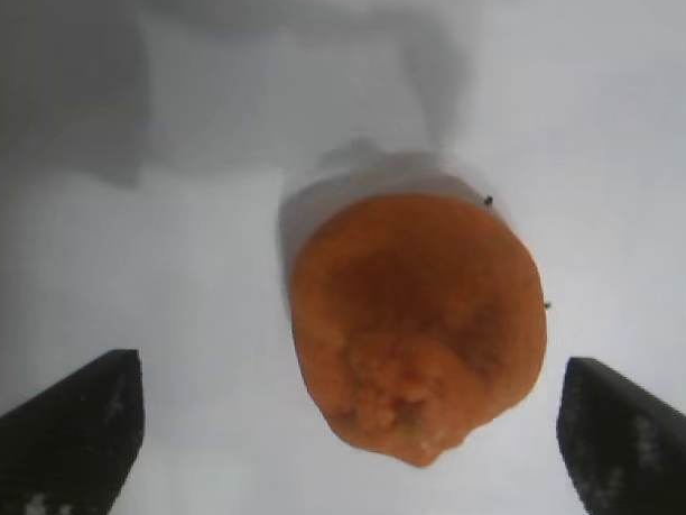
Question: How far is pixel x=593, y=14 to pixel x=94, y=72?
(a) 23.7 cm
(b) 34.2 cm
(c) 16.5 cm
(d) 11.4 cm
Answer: c

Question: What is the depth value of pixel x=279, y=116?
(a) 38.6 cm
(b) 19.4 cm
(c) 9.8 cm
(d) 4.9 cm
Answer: b

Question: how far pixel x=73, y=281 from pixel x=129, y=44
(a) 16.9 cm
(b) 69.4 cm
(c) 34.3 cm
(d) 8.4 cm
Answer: d

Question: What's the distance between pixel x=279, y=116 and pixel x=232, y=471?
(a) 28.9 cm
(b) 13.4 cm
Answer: b

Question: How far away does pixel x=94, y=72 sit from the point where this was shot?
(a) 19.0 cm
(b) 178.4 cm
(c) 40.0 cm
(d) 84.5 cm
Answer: a

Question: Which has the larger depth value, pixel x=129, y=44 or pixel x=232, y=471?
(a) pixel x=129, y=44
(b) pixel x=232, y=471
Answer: b

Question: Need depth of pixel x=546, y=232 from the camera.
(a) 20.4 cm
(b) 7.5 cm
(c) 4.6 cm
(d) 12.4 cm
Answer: a

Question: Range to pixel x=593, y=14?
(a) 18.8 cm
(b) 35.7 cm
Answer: a

